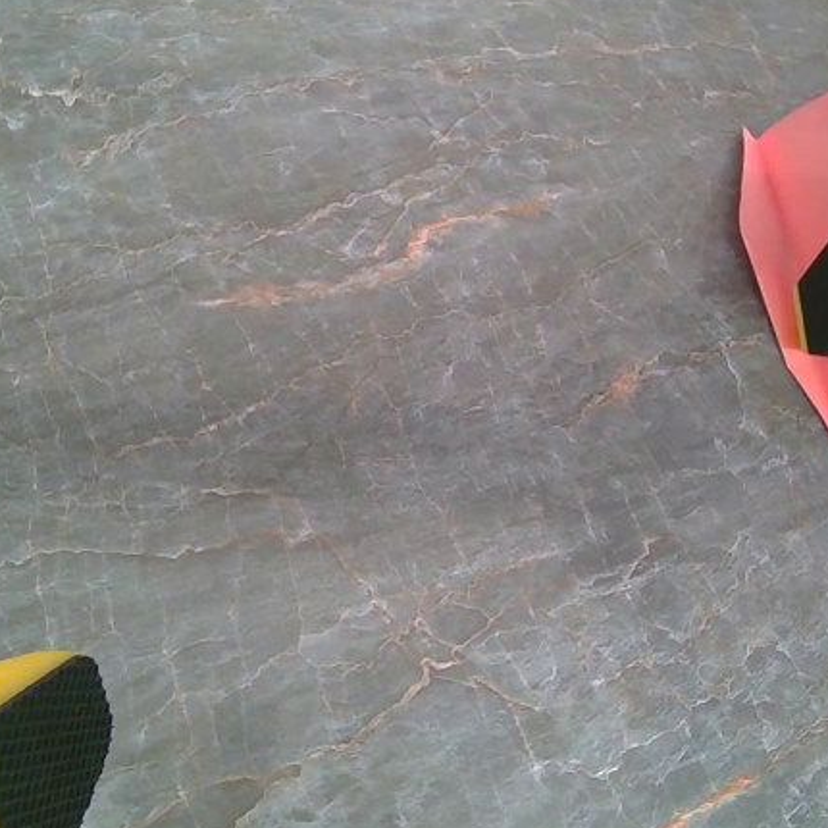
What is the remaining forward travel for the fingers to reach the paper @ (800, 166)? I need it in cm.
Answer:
Something like 35.2 centimetres.
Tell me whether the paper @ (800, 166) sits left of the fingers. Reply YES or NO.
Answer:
NO
